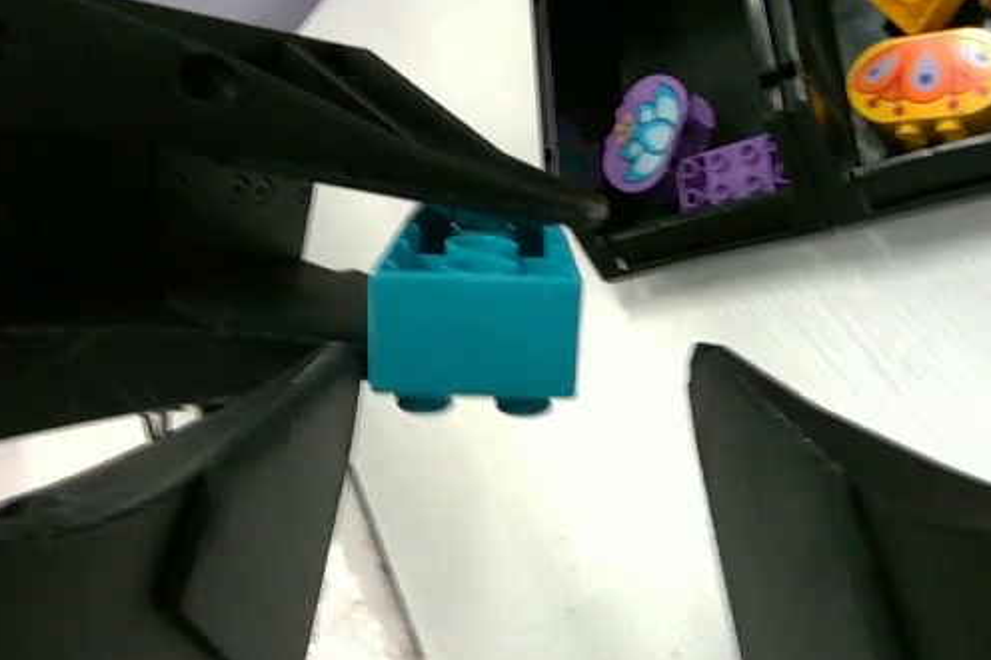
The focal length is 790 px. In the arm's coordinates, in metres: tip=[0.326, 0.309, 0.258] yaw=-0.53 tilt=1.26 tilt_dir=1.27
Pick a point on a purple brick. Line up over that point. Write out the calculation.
Purple brick: pixel (738, 171)
Spot straight below the gripper: (520, 359)
Error right in the picture ≈ -0.034 m, after correcting for the viewing angle (in raw pixels, the point is right of the landing spot)
Error up in the picture ≈ 0.132 m
Picture right, in the arm's axes = (cos(yaw), sin(yaw)) = (cos(-0.53), sin(-0.53)) = (0.863, -0.506)
Picture up, in the arm's axes = (-sin(yaw), cos(yaw)) = (0.506, 0.863)
Move = error right × picture right + error up × picture up = -0.034 × (0.863, -0.506) + 0.132 × (0.506, 0.863) = (0.037, 0.131) m
Target = tip + move = (0.326, 0.309) + (0.037, 0.131) = (0.363, 0.440) m
Distance to move = √(0.037² + 0.131²) = 0.136 m
Lined up already (within 0.02 m)? 0.136 ≥ 0.02, so no
